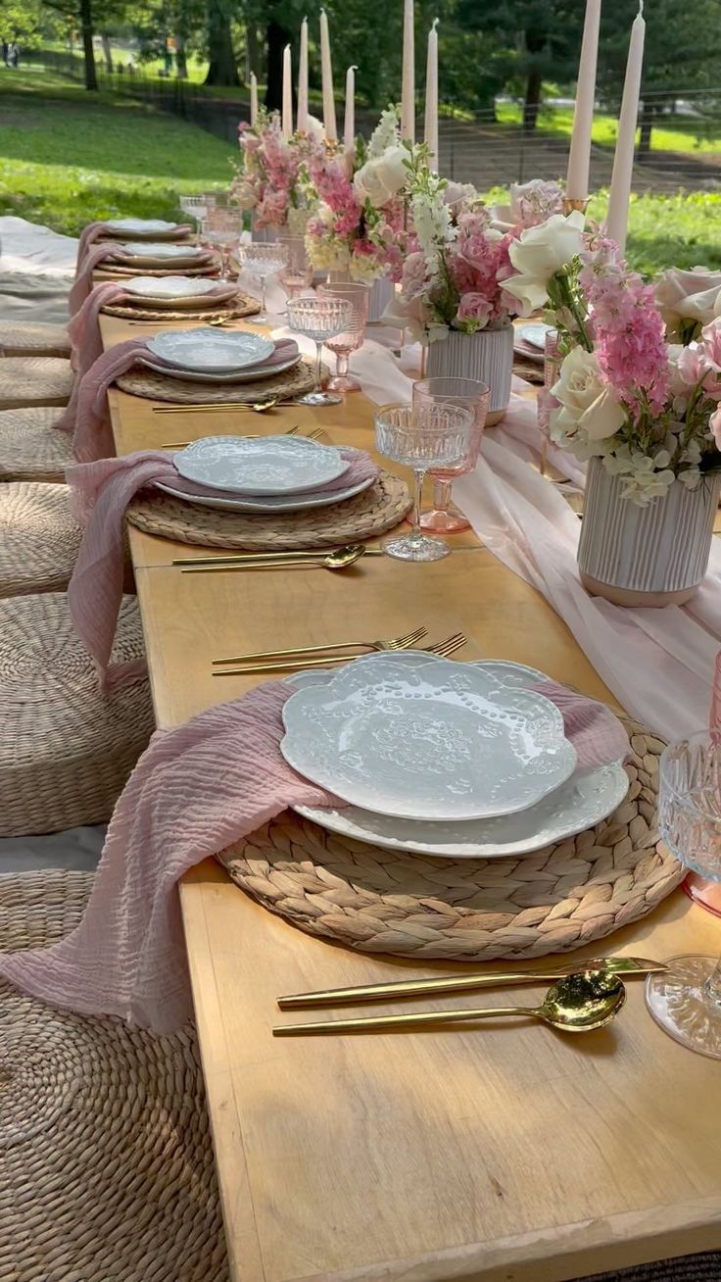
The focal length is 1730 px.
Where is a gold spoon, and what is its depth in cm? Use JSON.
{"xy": [554, 1010], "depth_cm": 109.6}
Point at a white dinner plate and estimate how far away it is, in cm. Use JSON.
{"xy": [480, 832], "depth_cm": 121.7}
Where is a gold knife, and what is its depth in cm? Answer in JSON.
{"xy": [466, 981], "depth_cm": 111.5}
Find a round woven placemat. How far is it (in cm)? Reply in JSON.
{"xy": [467, 887], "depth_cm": 118.3}
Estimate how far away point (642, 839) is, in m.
1.23
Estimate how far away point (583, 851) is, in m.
1.22
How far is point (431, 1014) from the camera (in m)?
1.09
